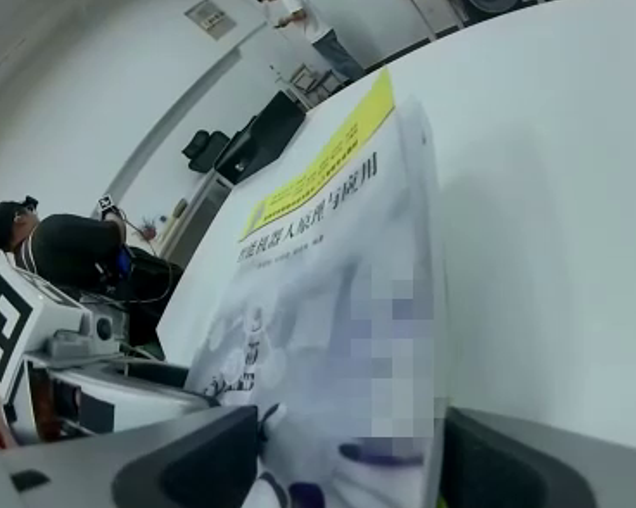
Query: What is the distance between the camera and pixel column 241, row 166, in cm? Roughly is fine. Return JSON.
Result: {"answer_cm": 60}
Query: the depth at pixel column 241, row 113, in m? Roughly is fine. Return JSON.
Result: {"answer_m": 2.97}
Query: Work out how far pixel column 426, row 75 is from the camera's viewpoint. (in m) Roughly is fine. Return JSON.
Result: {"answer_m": 0.28}
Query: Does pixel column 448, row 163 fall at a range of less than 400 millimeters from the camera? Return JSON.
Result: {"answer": true}
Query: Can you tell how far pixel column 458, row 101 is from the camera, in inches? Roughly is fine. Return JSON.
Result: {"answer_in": 8}
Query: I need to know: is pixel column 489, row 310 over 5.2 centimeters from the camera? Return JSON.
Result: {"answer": true}
